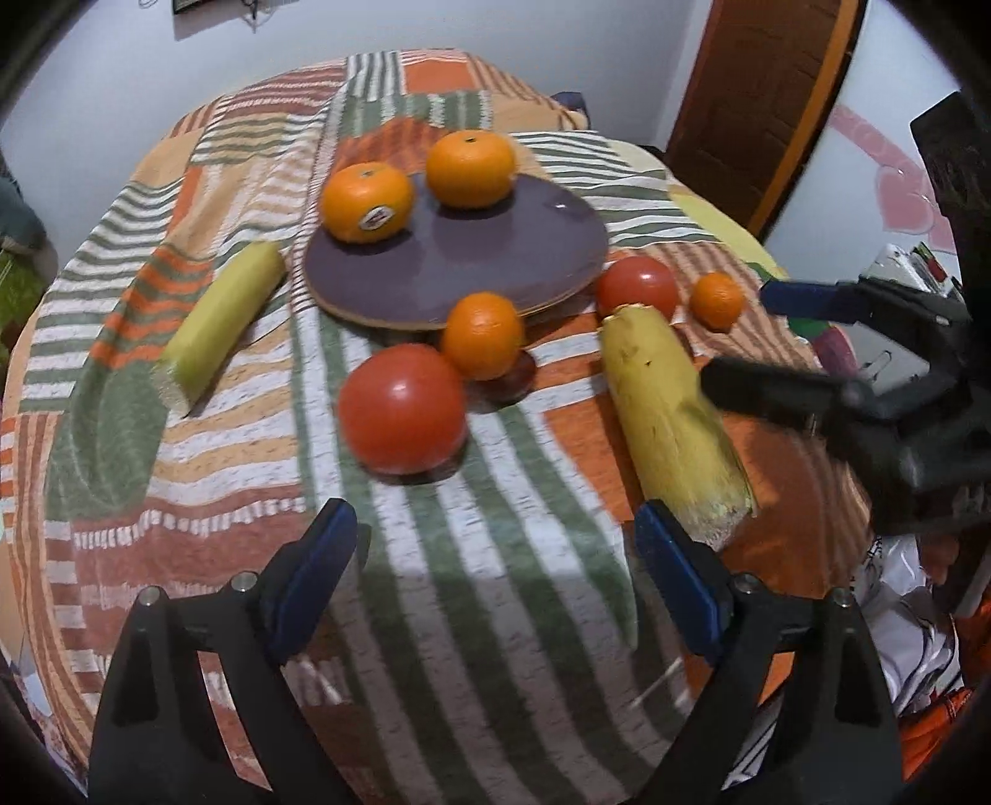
### On the horizontal interval spanning the centers of the yellow-green corn cob and the smaller tomato near (638, 288), which end, right or left, is the yellow-green corn cob at?
Left.

### Suppose this picture is shown in a mirrored, selfie-style preview. Does the tiny orange near (717, 300) appear on the left or right side of the small orange near (484, 334)?
Left.

### A lid slides in horizontally and hides the small orange near (484, 334) only after hiding the yellow-green corn cob. From which side of the image does it enter: left or right?
Left.

